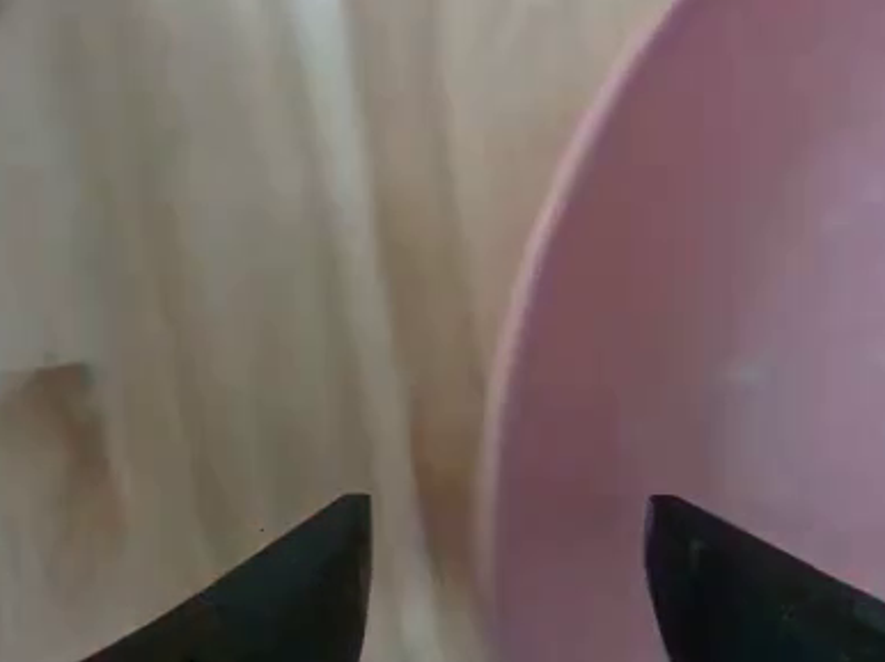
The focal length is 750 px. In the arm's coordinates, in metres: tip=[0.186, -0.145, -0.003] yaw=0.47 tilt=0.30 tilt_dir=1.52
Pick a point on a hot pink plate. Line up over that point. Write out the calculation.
Hot pink plate: pixel (847, 347)
Spot straight below the gripper: (509, 518)
Gap right in the image ~ 0.066 m
Gap up in the image ~ 0.026 m
Image right, in the arm's axes = (cos(yaw), sin(yaw)) = (cos(0.47), sin(0.47)) = (0.892, 0.453)
Image up, in the arm's axes = (-sin(yaw), cos(yaw)) = (-0.453, 0.892)
Move = gap right * image right + gap up * image up = 0.066 * (0.892, 0.453) + 0.026 * (-0.453, 0.892) = (0.047, 0.053) m
Goal = tip + move = (0.186, -0.145) + (0.047, 0.053) = (0.233, -0.092) m
Distance to move = sqrt(0.047**2 + 0.053**2) = 0.071 m
Already lined up (within 0.02 m)? 0.071 >= 0.02, so no
